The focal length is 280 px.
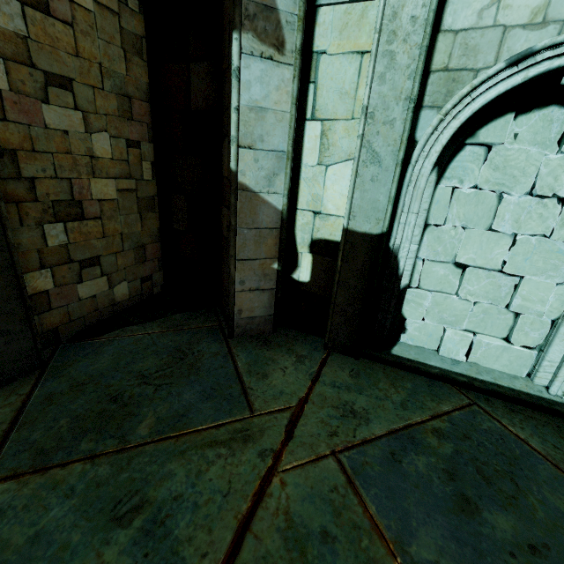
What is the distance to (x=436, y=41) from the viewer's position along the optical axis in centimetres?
323

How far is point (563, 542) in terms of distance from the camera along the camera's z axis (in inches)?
92.3

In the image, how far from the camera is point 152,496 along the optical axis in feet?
7.89

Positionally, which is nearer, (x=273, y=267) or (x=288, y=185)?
(x=288, y=185)

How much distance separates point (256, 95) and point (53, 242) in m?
3.35

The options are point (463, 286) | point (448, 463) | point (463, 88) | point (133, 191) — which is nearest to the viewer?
point (448, 463)

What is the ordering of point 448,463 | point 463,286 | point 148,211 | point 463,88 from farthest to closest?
point 148,211, point 463,286, point 463,88, point 448,463

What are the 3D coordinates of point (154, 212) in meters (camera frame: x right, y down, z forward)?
(-2.40, -1.30, 5.32)

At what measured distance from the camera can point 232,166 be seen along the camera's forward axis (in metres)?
3.73

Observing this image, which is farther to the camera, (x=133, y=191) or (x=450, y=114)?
(x=133, y=191)

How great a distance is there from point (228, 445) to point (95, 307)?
3.29 m

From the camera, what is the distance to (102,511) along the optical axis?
2273 mm

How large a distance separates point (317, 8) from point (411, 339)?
16.1 feet

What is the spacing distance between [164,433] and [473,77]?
5.20 meters

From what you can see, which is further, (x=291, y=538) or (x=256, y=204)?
(x=256, y=204)

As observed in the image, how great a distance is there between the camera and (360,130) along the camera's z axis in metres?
3.46

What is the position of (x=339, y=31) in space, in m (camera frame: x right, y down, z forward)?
(0.72, -3.13, 3.52)

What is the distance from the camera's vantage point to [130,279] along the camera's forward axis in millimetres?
5148

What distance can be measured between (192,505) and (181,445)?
603 millimetres

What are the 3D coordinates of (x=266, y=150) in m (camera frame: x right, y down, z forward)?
(-0.21, -1.80, 3.84)

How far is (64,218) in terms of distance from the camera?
392 cm

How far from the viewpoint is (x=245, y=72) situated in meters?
3.42

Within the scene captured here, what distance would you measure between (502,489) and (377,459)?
1.17m
